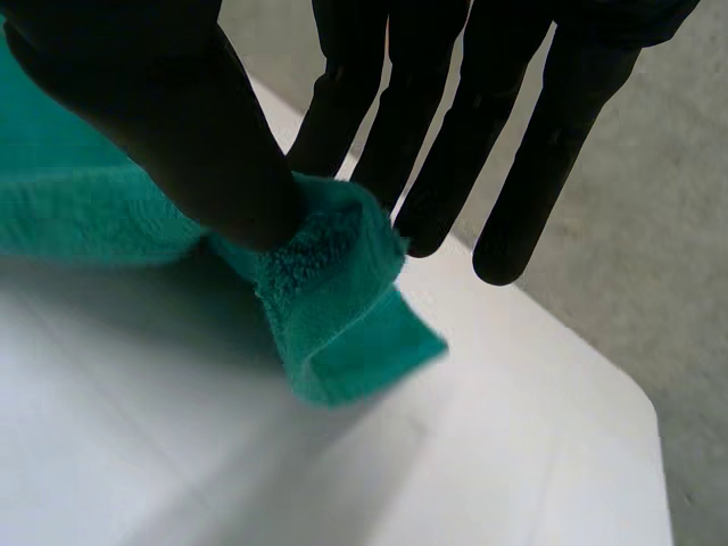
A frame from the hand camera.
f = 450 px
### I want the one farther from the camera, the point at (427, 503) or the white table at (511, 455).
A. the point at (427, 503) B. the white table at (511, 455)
B

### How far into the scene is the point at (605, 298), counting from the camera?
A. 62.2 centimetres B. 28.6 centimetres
A

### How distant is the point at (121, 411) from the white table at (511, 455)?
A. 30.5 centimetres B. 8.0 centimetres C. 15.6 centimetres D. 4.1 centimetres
A

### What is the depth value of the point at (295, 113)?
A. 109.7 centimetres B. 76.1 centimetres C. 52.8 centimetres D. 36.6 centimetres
B

